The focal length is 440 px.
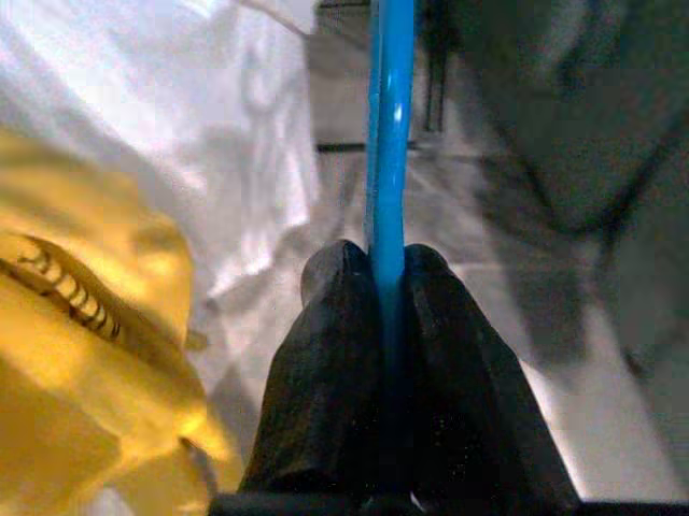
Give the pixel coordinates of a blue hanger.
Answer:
[390,129]

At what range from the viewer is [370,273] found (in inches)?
3.20

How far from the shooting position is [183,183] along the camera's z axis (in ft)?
1.551

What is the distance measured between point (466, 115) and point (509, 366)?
1011mm

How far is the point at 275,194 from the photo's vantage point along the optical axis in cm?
58.9

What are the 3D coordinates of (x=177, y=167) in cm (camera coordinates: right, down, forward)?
(-17.6, -9.3, 45.8)

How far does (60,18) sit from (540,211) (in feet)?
2.599

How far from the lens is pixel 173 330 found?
263mm

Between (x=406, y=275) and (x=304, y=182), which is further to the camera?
(x=304, y=182)

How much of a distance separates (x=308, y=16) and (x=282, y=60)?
56mm

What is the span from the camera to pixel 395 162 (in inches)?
3.11

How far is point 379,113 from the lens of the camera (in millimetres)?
79

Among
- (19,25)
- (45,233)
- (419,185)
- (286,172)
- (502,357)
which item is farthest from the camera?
(419,185)

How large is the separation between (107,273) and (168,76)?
262 millimetres

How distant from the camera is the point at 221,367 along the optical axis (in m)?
0.722

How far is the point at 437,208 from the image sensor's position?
0.858 m

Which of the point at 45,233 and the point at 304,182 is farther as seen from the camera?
the point at 304,182

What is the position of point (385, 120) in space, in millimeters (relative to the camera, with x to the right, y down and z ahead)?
(7, -24, 78)
